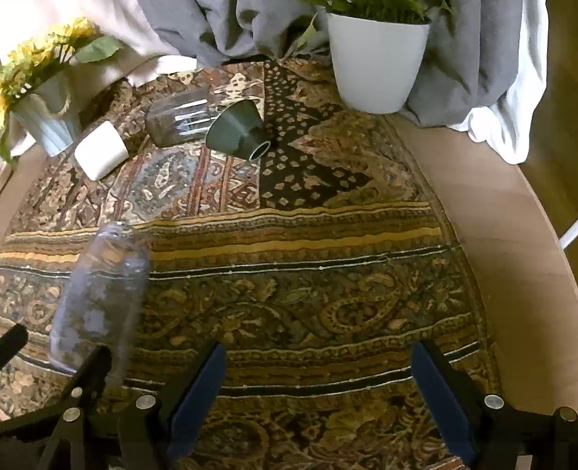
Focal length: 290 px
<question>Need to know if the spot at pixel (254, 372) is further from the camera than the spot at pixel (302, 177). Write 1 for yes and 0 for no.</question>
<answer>0</answer>
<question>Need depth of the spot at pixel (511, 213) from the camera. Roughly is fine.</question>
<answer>10 inches</answer>
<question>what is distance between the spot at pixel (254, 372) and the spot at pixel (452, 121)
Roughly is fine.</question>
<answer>16 inches</answer>
